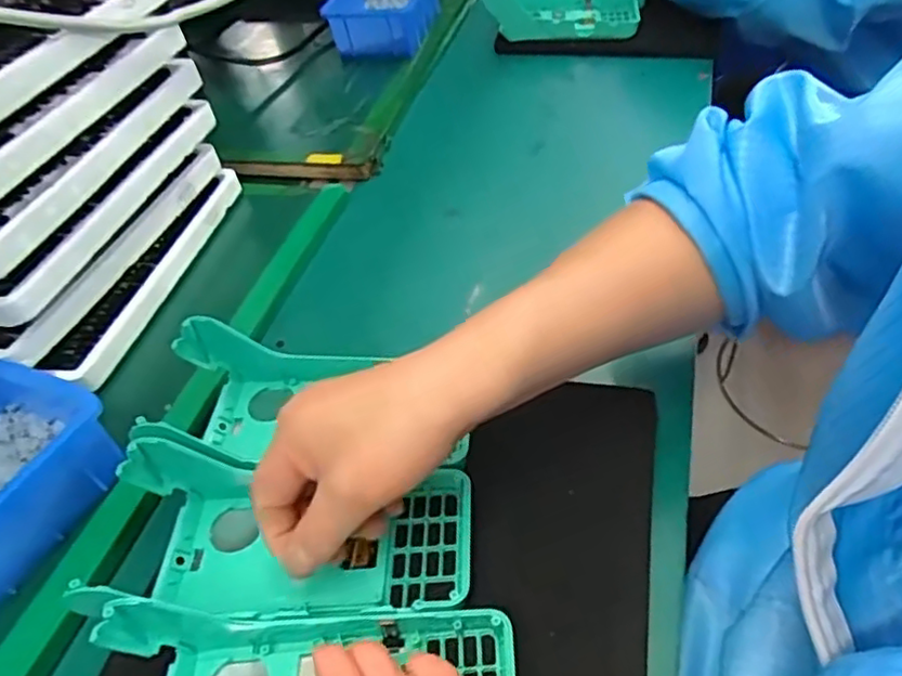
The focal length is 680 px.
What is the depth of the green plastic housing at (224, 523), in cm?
33.3
